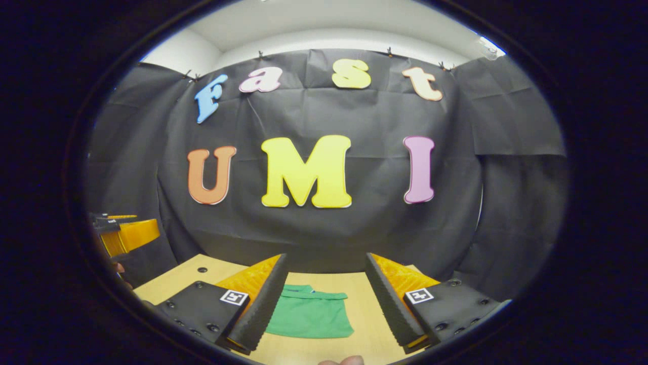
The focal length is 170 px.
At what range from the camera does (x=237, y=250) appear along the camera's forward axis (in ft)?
2.024

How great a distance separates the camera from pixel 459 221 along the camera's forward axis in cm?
57.7

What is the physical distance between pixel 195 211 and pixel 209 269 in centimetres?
33.1

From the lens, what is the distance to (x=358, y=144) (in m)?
0.610

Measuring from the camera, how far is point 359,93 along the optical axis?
0.624 m

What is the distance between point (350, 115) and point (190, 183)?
85.2 cm

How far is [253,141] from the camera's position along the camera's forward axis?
61.7cm

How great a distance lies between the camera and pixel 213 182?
615 mm

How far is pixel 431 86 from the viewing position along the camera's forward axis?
59.4cm

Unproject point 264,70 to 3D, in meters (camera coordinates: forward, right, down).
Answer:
(0.623, -0.329, -0.717)

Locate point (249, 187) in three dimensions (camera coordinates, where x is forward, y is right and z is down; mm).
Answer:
(616, -306, 4)

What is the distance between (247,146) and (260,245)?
1.575 ft

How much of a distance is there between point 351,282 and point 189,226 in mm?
851

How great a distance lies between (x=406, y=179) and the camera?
59.1 cm

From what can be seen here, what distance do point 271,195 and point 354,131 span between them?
0.439 meters

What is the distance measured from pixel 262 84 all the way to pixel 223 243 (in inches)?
35.16

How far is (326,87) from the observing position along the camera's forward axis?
0.631 m

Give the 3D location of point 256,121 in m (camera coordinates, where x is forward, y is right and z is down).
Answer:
(0.612, -0.295, -0.318)
